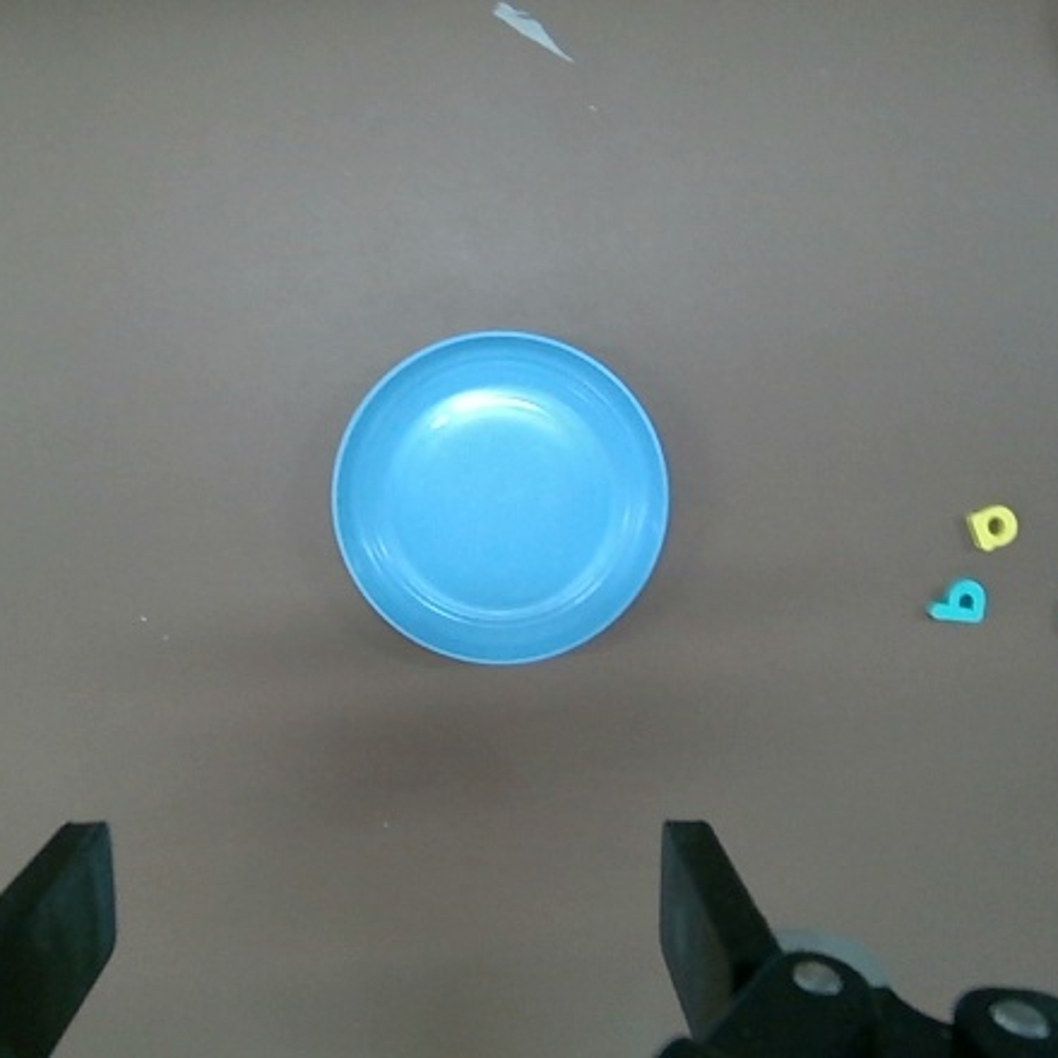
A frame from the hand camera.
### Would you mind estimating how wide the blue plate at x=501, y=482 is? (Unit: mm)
Approx. 197 mm.

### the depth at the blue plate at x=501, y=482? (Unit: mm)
Approx. 567 mm.

